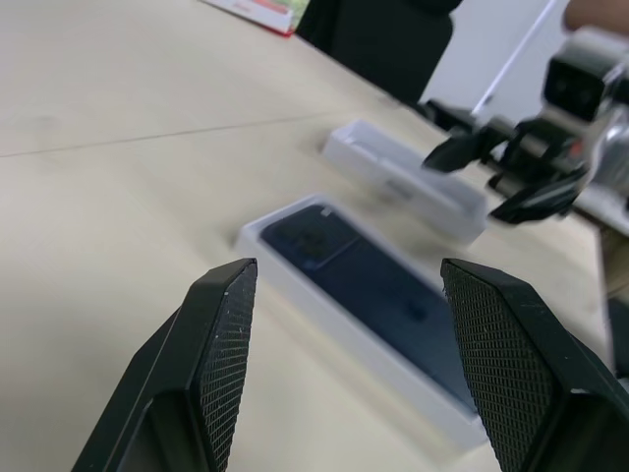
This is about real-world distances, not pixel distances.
Pixel 376,175 and pixel 398,266 sit about 15 centimetres from each other.
As for pixel 398,266 and pixel 406,433, the farther away is pixel 398,266.
The picture puts pixel 230,359 at a depth of 7 centimetres.
The camera depth at pixel 323,340 is 21 centimetres.
The camera's distance to pixel 319,343 comes out to 21 centimetres.
The distance from the camera to pixel 529,350 is 6 centimetres.
In camera coordinates, pixel 376,175 has a depth of 38 centimetres.
